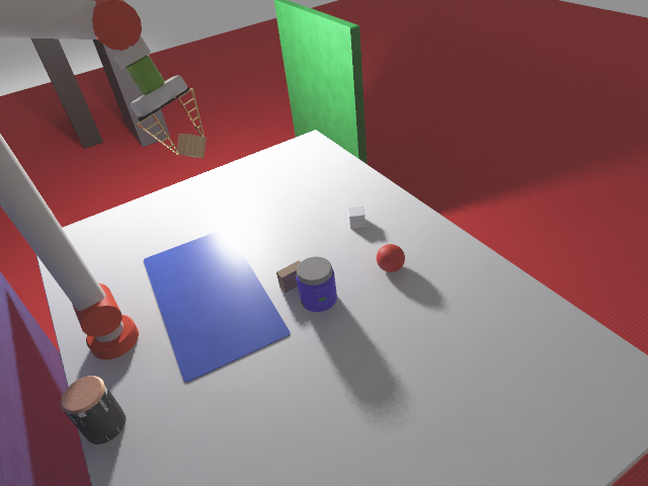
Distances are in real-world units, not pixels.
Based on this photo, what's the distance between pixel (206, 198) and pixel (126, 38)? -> 0.678 m
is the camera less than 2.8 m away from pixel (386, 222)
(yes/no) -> yes
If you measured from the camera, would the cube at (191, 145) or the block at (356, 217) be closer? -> the cube
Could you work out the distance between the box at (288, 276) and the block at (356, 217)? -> 0.266 m
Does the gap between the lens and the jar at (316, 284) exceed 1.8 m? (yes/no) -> no
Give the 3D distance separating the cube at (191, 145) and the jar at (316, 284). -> 0.367 m
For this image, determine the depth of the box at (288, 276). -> 1.106 m
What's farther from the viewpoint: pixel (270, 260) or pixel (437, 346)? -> pixel (270, 260)
